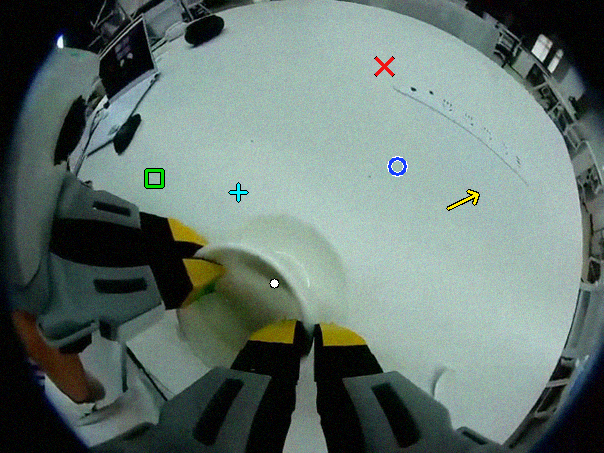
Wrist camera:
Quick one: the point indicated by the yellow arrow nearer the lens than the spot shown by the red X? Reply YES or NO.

YES

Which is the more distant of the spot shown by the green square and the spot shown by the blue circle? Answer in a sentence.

Measured from the camera, the farther of the spot shown by the green square and the spot shown by the blue circle is the spot shown by the green square.

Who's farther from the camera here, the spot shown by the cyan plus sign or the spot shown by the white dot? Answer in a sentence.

Measured from the camera, the farther of the spot shown by the cyan plus sign and the spot shown by the white dot is the spot shown by the cyan plus sign.

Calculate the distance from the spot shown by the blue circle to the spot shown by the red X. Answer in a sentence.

A straight line from the spot shown by the blue circle to the spot shown by the red X would be 21.8 centimeters long.

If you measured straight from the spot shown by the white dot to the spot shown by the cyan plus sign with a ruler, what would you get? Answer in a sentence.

As the crow flies, the spot shown by the white dot to the spot shown by the cyan plus sign is 13.0 centimeters.

